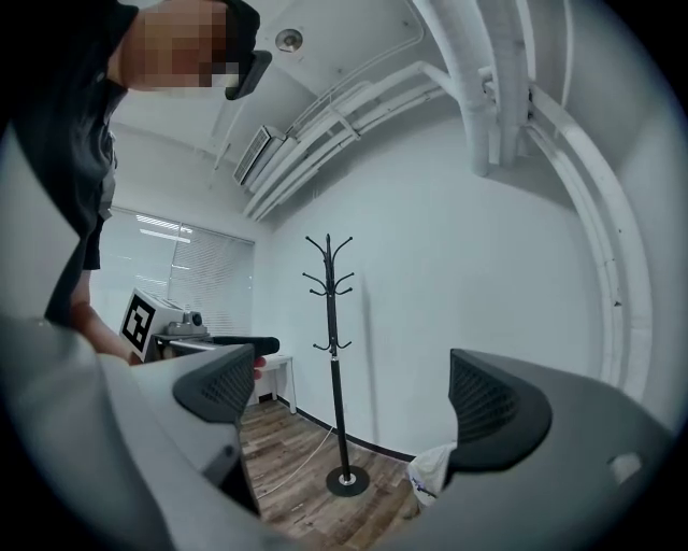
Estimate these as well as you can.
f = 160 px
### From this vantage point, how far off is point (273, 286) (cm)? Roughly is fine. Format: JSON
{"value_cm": 240}

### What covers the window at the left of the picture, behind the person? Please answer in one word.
Blinds

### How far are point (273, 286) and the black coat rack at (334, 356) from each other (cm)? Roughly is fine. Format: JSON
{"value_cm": 186}

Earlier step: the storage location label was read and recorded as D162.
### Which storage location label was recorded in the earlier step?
The recorded storage location label was D162.

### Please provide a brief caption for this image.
Gripper view of a room with a hooked stand

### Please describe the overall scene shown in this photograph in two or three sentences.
The photograph shows a room with pale walls, a wood-patterned floor and pipes running along the upper walls and ceiling, seen between the two dark jaws of a gripper. A black stand with several curved hooks is positioned near the wall. At the left, a person in dark clothing is beside a device bearing a black-and-white square marker.

